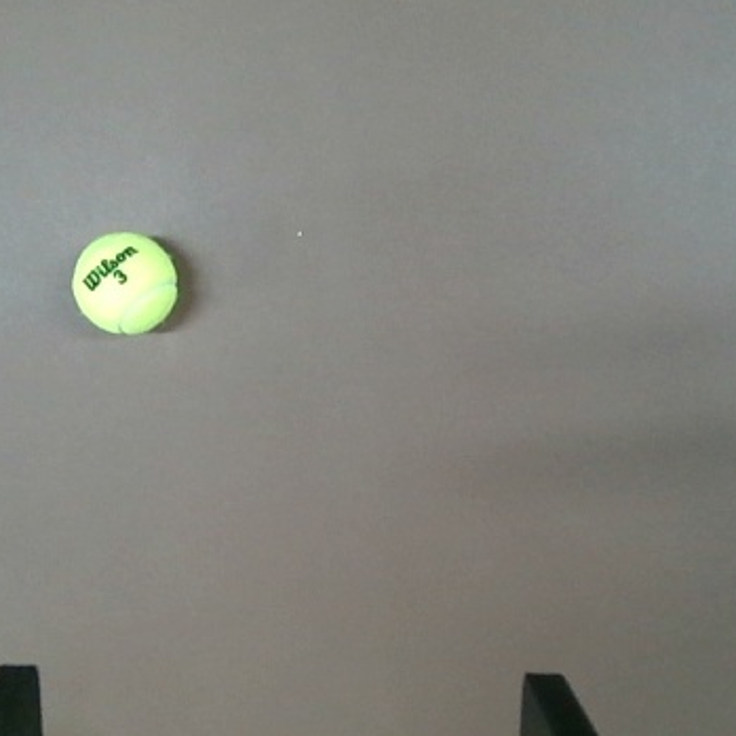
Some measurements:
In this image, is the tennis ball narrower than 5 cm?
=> Nope.
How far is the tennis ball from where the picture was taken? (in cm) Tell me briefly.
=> The distance between the lens and the tennis ball is 53.1 cm.
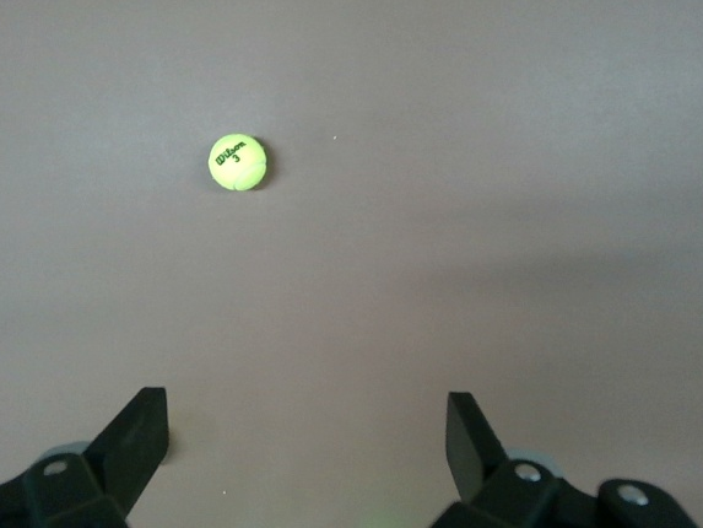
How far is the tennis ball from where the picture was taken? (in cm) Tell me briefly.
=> The distance between the lens and the tennis ball is 55.8 cm.
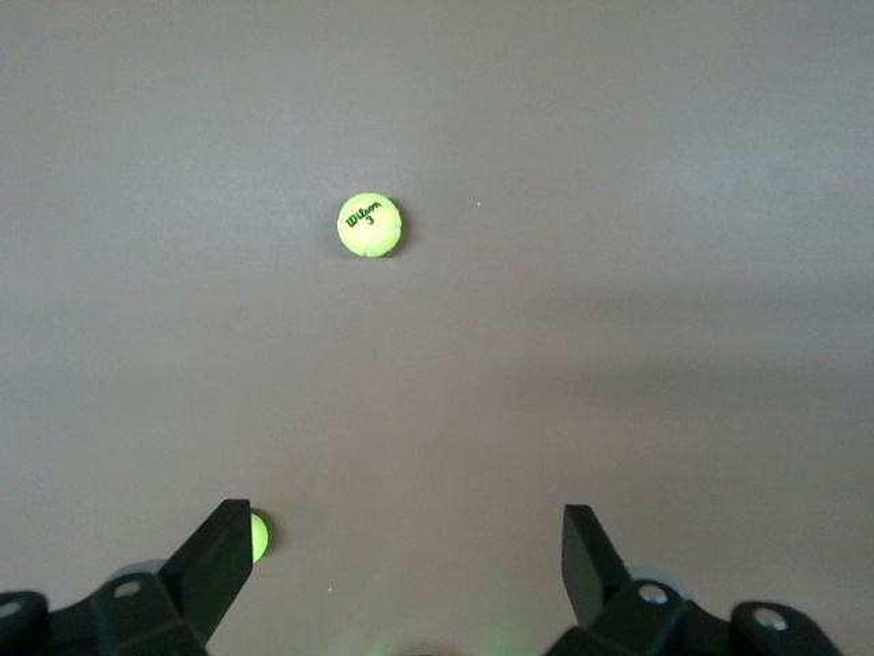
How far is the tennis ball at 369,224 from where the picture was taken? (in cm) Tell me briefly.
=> The distance between the lens and the tennis ball at 369,224 is 55.4 cm.
